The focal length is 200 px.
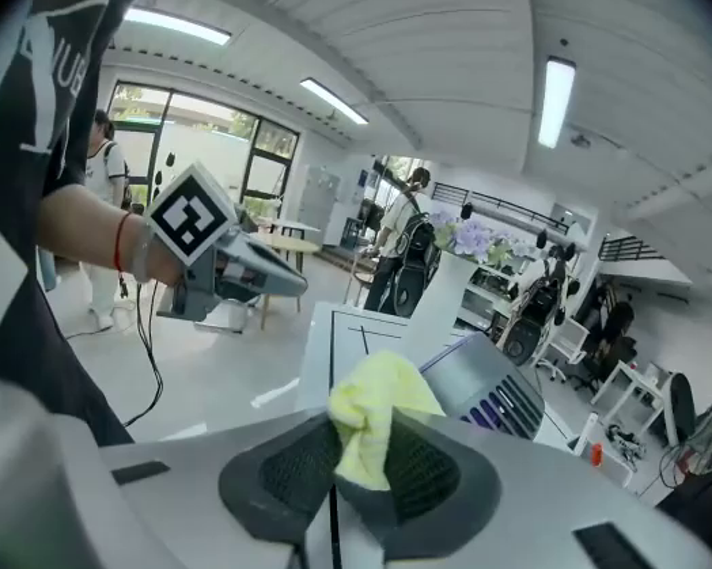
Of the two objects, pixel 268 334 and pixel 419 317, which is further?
pixel 268 334

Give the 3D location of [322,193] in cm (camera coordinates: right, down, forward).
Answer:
(-69.8, -191.2, 414.6)

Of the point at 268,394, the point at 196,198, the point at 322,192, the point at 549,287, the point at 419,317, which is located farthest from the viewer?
the point at 322,192

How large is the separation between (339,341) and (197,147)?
414.5 centimetres

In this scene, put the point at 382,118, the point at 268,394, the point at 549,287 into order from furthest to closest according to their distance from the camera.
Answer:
1. the point at 382,118
2. the point at 549,287
3. the point at 268,394

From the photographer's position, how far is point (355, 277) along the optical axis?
7.775 ft

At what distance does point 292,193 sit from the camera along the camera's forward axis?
3921mm

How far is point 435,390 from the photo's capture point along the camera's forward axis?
0.107 m

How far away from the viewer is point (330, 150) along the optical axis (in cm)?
401.6

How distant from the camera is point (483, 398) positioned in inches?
3.79

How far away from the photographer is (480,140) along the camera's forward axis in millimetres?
2511

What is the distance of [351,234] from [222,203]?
4.941m

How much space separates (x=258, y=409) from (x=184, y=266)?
1224mm

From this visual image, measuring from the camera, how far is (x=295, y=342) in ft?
5.526

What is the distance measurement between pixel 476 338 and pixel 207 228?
0.783 ft

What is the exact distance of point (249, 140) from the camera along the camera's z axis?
10.316ft

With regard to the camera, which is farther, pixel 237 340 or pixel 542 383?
pixel 542 383

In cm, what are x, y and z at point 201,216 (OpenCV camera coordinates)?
(-13.5, -6.2, 15.5)

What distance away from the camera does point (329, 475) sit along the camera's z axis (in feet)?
0.257

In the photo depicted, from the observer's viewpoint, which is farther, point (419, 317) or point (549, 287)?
point (549, 287)

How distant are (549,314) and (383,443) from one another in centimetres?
227.4

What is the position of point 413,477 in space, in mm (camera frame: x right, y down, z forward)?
(24, 79, 62)

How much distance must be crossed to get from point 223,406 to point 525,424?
1.395 meters
